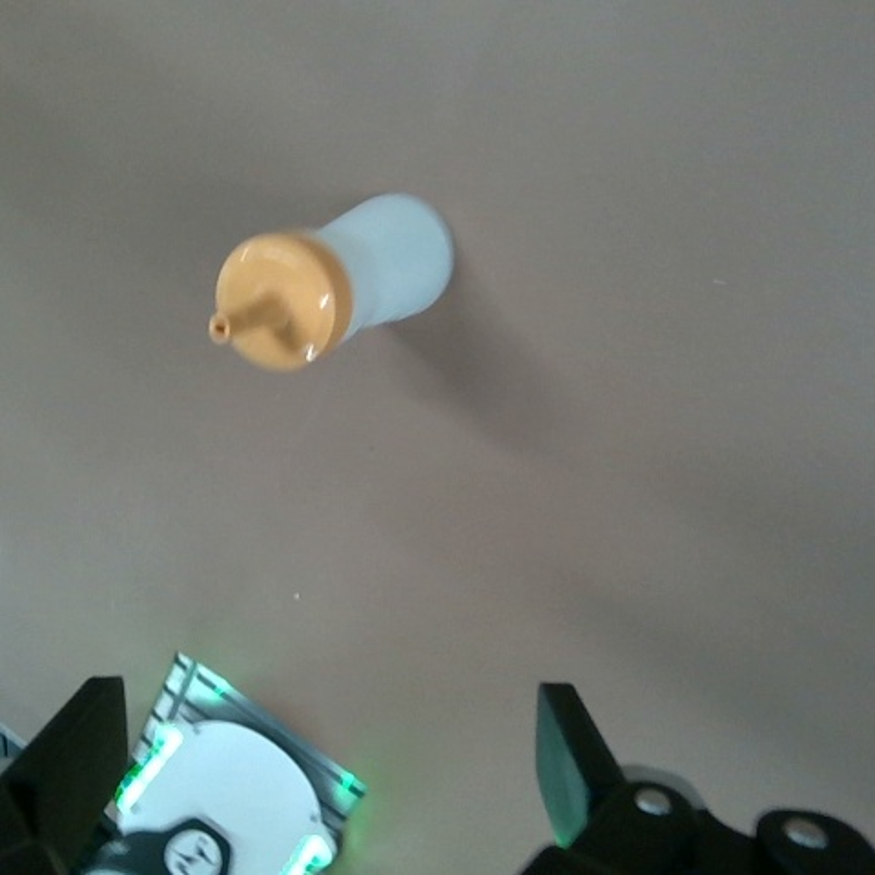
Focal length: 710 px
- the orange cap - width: 5.5 centimetres
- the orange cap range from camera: 27.4 centimetres
